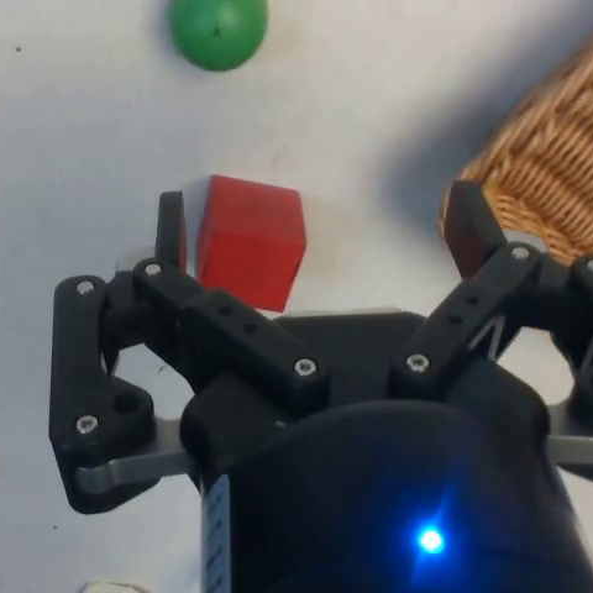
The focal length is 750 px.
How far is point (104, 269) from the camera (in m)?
0.45
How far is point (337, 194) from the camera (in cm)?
41.5
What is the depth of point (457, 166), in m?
0.40
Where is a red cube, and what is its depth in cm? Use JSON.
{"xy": [252, 234], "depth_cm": 37.2}
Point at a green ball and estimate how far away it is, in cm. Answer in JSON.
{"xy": [216, 33], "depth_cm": 31.4}
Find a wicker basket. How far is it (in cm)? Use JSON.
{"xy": [549, 167], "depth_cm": 38.8}
